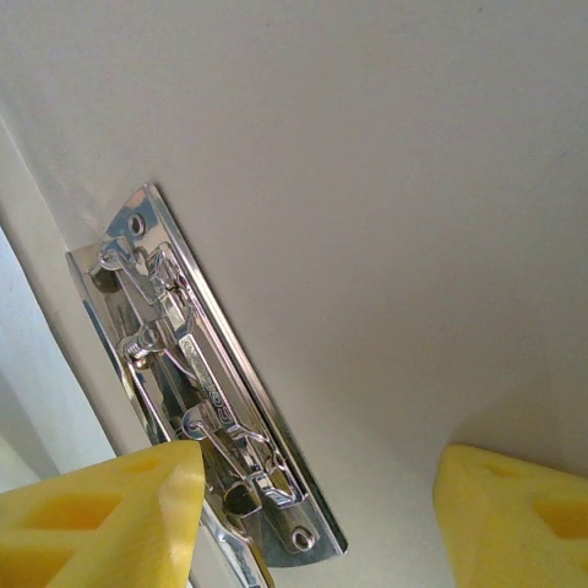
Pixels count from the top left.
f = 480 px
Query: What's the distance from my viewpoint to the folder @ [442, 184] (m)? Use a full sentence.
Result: The camera is separated from the folder @ [442, 184] by 0.080 meters.
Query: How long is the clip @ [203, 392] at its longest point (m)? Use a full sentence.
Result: The length of the clip @ [203, 392] is about 0.103 meters.
